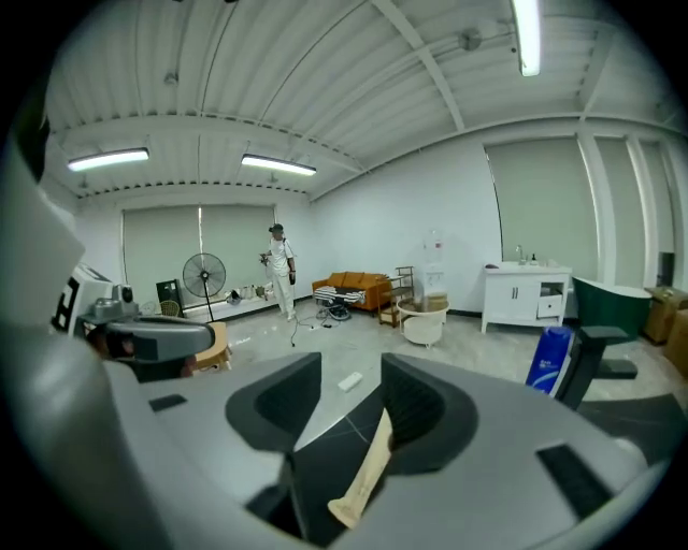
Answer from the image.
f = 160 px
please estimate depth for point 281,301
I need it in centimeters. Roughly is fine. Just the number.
322
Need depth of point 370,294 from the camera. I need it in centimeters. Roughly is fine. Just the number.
271
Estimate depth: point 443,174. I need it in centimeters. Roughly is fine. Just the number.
216
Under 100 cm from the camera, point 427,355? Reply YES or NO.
NO
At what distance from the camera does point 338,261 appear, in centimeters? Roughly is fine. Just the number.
417
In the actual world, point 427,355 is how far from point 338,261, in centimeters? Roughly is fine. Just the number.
309
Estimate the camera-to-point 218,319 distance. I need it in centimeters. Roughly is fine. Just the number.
304
